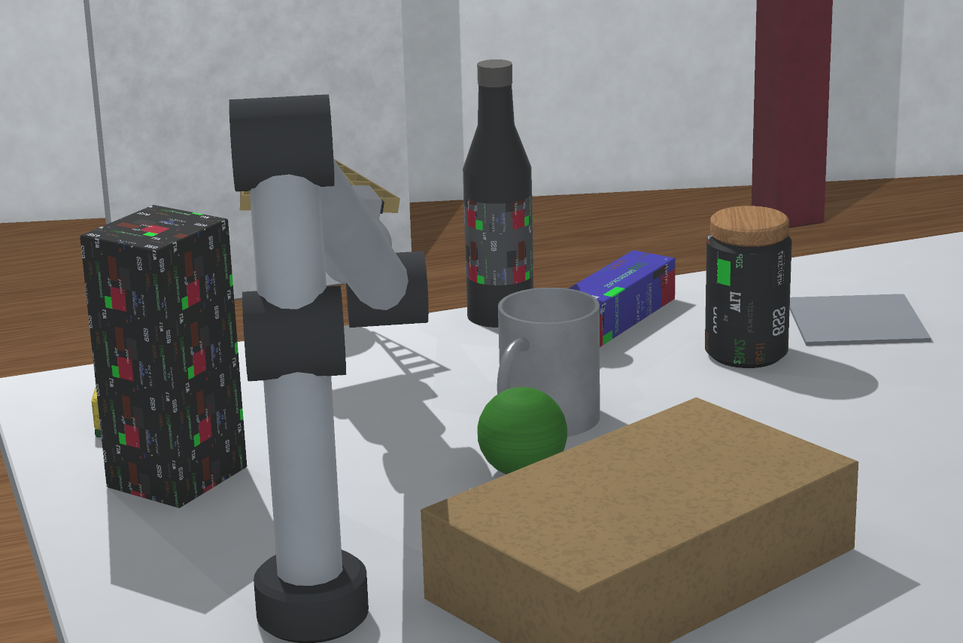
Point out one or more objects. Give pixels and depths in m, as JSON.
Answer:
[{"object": "ball", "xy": [520, 429], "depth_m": 1.419}, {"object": "tile", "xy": [857, 320], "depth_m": 1.722}]

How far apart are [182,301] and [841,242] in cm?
274.0

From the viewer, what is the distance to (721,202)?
4210 mm

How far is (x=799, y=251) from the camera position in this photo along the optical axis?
154.05 inches

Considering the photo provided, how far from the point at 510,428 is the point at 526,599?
0.235 meters

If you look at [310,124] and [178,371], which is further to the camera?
[178,371]

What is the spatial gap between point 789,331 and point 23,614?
134.5cm

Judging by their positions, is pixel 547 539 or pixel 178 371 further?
pixel 178 371

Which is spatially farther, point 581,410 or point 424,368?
point 424,368

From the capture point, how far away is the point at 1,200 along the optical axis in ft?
13.754

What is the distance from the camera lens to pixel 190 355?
4.605ft

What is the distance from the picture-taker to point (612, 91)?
4.216 meters

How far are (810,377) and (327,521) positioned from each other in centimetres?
53.7

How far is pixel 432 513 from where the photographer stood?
1260mm

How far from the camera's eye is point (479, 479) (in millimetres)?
1455

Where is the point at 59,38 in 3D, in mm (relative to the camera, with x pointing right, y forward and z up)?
(-875, 4077, 586)

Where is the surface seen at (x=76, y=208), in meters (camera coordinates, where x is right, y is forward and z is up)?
(-0.869, 4.213, 0.241)

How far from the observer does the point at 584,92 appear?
421.2cm
